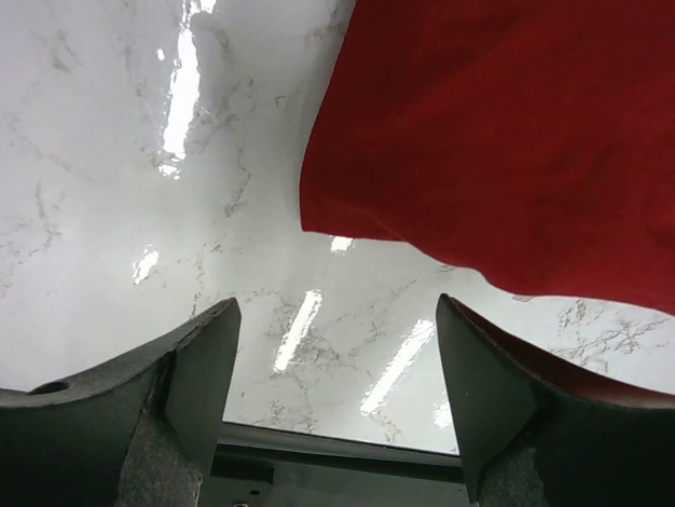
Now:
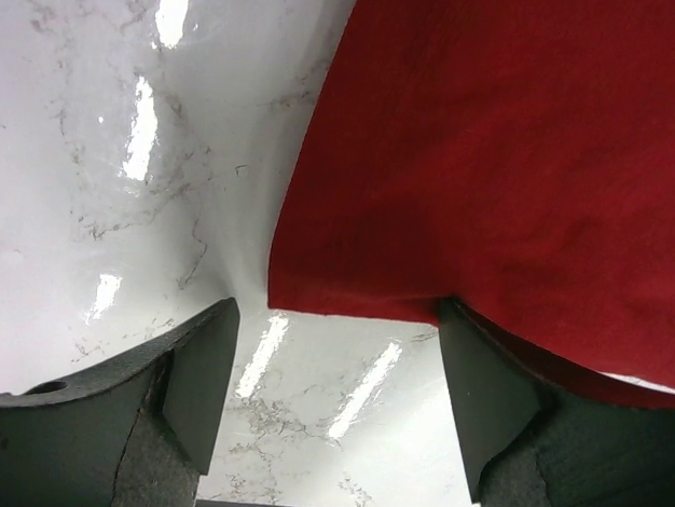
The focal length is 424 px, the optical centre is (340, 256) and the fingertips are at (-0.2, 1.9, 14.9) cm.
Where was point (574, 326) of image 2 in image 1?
[603, 256]
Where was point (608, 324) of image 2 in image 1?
[636, 253]
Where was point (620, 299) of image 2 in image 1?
[646, 228]
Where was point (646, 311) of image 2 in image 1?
[670, 239]
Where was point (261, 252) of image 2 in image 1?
[296, 181]
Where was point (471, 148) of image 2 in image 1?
[490, 75]
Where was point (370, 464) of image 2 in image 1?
[399, 397]
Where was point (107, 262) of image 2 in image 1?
[164, 190]
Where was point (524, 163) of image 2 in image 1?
[542, 90]
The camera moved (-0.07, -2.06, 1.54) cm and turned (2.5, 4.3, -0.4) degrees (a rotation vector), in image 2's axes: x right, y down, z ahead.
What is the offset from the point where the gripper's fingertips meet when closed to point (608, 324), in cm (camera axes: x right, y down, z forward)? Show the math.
Match in image 1: (636, 253)
Lens distortion: small
Corrected for the turn = (636, 253) rotated by (-2.5, -4.3, 0.4) degrees = (591, 273)
Disparity in y = 273 - 324 = -51 px
Pixels from centre = 273 - 256 = 17 px
Depth = (focal length * move down - pixels from centre * move ahead) / disparity = (424 * (-2.06) - 17 * 1.54) / (-51) = (-873.44 - 26.18) / (-51) = -899.62 / (-51) = 17.6 cm
Right of the camera ≈ 11.3 cm
Down from the camera ≈ 2.9 cm
From the fingertips = (right, down, depth) - fingertips = (11.3, 2.9, 17.6) - (-0.2, 1.9, 14.9) = (11.5, 1.0, 2.7) cm
Would the fingertips close on that exact spot? no
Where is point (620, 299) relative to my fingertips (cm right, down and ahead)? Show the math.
Match in image 1: (646, 228)
Lens distortion: small
Corrected for the turn = (646, 228) rotated by (-2.5, -4.3, 0.4) degrees = (600, 249)
Disparity in y = 249 - 299 = -50 px
Pixels from centre = 249 - 256 = -7 px
Depth = (focal length * move down - pixels from centre * move ahead) / disparity = (424 * (-2.06) - (-7) * 1.54) / (-50) = (-873.44 - (-10.78)) / (-50) = -862.66 / (-50) = 17.3 cm
Right of the camera ≈ 11.6 cm
Down from the camera ≈ 1.8 cm
From the fingertips = (right, down, depth) - fingertips = (11.6, 1.8, 17.3) - (-0.2, 1.9, 14.9) = (11.8, -0.1, 2.4) cm
Would the fingertips close on that exact spot? no
